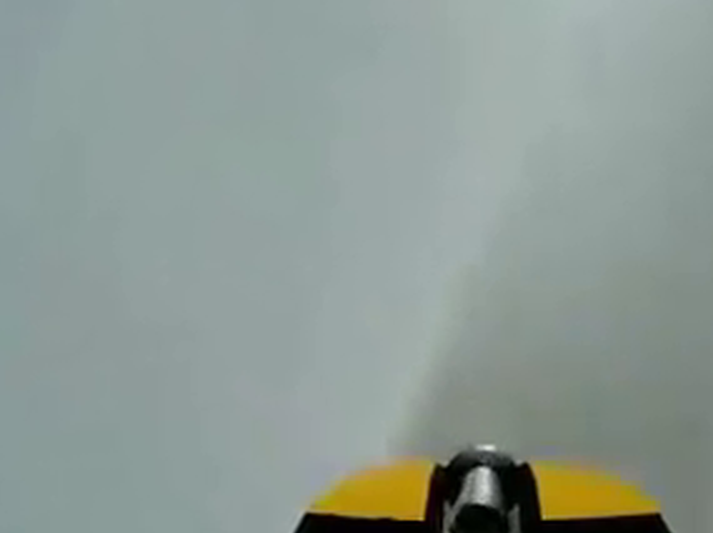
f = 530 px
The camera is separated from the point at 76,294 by 18 centimeters.
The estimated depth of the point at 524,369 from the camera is 14 centimeters.
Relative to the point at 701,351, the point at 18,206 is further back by 8 centimeters.
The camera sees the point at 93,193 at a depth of 19 centimeters.
